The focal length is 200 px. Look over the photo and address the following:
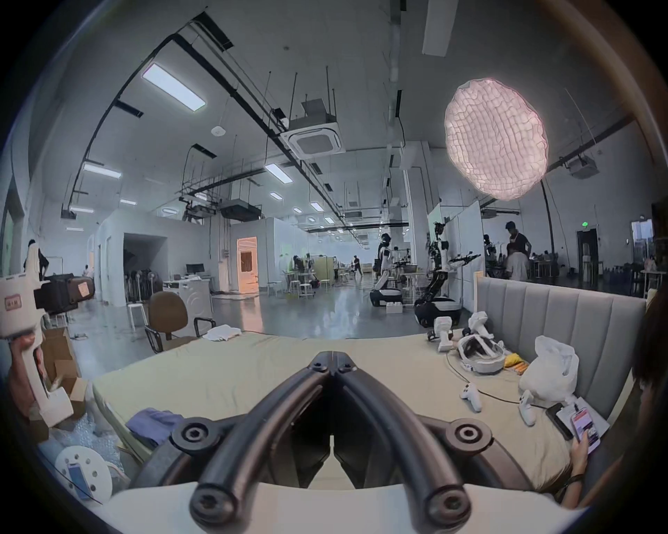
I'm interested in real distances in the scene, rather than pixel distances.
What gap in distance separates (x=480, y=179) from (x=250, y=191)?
28.710 ft

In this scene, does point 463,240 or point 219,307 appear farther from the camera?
point 219,307

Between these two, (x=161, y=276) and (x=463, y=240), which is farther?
(x=161, y=276)

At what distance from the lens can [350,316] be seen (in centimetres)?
368.8

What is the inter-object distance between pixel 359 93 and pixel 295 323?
5.52 metres

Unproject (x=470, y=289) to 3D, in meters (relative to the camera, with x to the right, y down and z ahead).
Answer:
(2.281, 0.363, 2.786)

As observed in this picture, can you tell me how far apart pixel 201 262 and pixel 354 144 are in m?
7.49

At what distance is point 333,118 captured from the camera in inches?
113.22

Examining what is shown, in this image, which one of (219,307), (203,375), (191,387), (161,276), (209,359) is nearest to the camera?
(191,387)

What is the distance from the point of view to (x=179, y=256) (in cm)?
594.5

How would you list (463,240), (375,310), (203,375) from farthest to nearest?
(375,310) → (463,240) → (203,375)

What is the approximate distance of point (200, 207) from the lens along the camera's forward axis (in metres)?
6.26

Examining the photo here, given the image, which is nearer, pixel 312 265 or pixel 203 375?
pixel 203 375

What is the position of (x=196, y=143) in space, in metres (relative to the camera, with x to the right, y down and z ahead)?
(-4.437, -4.001, 4.498)

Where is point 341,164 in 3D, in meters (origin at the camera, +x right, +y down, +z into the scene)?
(0.299, -4.099, 7.237)

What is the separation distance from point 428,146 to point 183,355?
7965 millimetres

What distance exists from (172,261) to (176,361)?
23.012ft

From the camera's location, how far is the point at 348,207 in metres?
8.54

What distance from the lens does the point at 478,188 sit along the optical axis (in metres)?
1.17

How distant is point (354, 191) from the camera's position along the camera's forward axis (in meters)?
8.42

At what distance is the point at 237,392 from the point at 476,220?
3244 mm

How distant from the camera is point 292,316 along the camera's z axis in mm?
3927

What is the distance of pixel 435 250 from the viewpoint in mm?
2657
